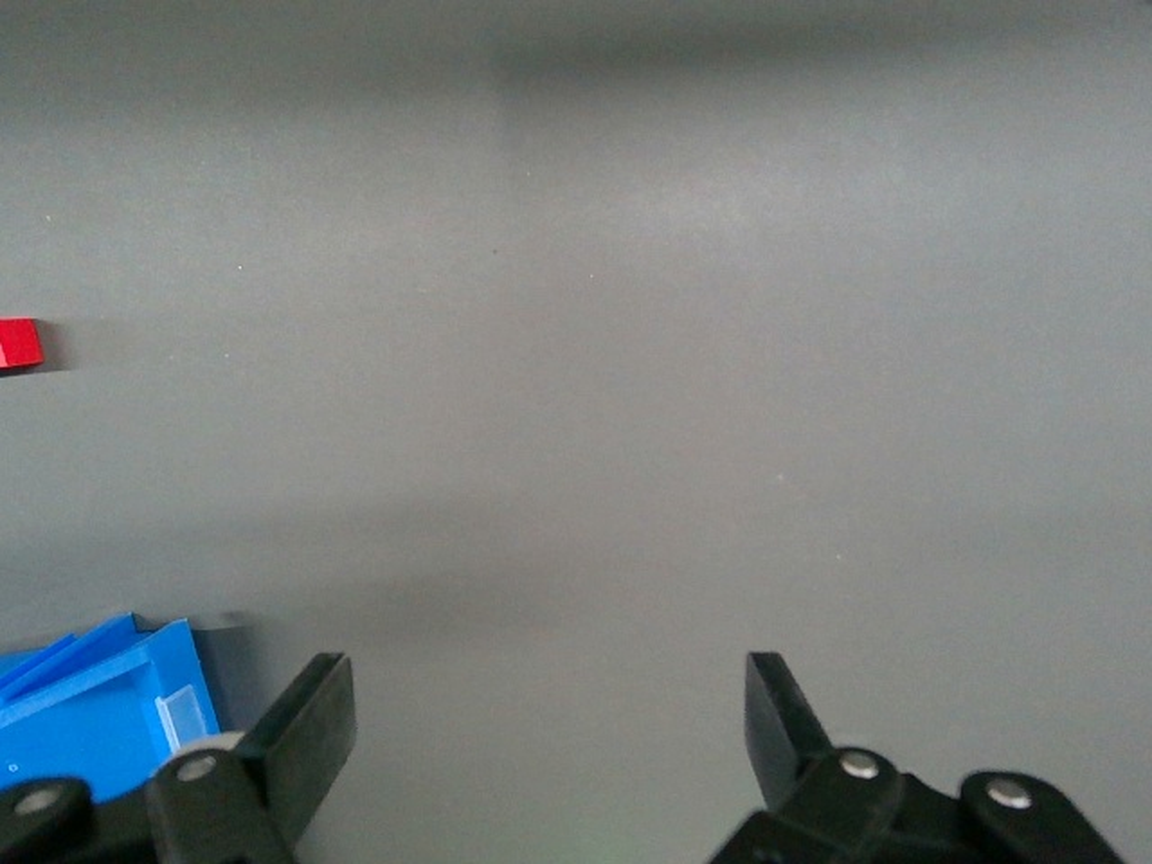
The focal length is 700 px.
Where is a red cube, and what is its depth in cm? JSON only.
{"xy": [22, 350], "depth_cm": 53.1}
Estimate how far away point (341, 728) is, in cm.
14.6
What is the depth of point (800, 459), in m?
0.567
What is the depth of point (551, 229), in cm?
53.0
